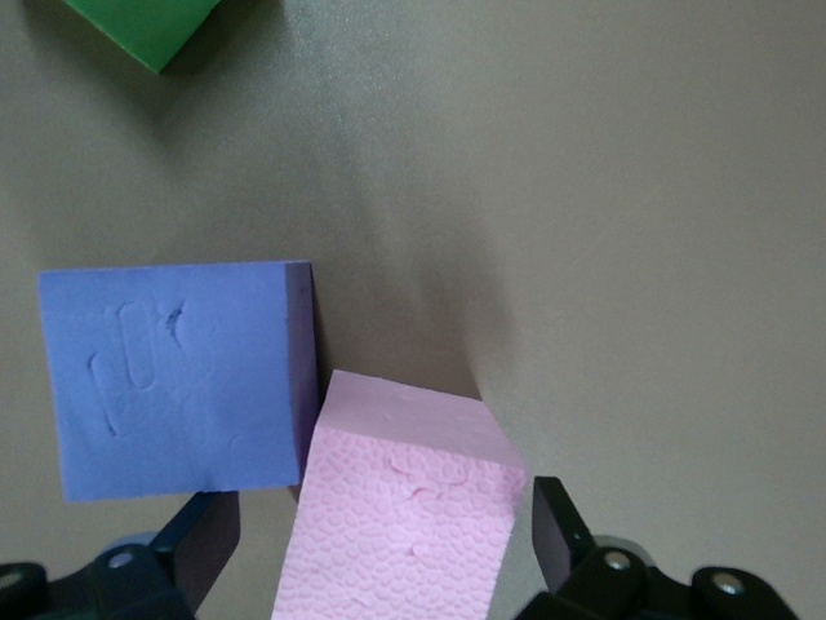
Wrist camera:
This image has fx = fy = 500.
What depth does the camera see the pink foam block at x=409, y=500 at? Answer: 135 millimetres.
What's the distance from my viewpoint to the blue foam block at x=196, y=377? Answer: 123 millimetres.
